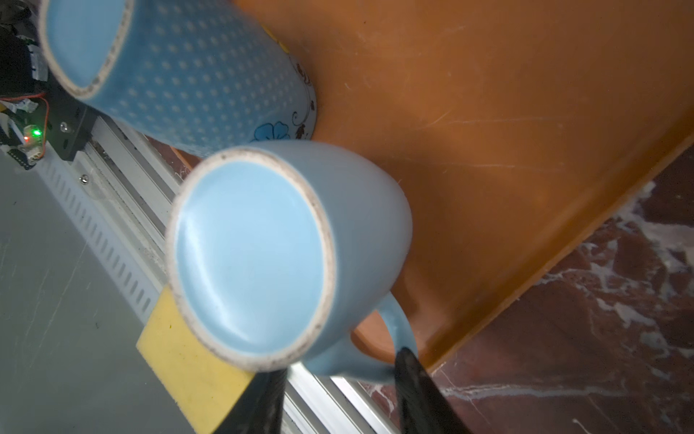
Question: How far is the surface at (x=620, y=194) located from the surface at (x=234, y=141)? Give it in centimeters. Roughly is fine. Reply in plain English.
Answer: I get 19 cm.

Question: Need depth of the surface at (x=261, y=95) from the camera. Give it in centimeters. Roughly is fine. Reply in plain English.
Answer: It's 12 cm away.

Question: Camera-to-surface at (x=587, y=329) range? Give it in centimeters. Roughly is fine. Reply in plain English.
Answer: 13 cm from the camera.

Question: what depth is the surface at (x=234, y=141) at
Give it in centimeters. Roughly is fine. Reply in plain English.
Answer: The surface at (x=234, y=141) sits about 13 cm away.

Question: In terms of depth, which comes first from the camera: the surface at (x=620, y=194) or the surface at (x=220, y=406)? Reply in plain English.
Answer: Going with the surface at (x=620, y=194).

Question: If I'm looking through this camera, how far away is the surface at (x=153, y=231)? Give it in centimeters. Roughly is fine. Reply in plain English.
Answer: Somewhere near 23 cm.

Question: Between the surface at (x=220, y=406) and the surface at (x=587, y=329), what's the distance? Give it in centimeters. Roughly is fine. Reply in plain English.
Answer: My estimate is 23 cm.

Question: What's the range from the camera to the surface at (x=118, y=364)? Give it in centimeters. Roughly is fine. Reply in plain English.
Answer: About 25 cm from the camera.

